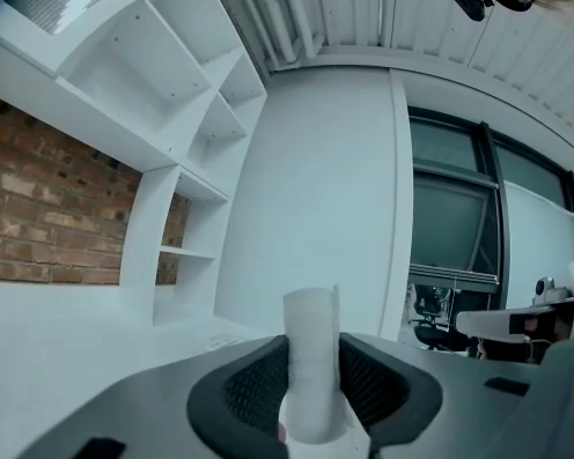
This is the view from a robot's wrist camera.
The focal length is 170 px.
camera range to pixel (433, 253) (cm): 101
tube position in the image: (311, 353)
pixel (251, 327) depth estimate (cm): 88
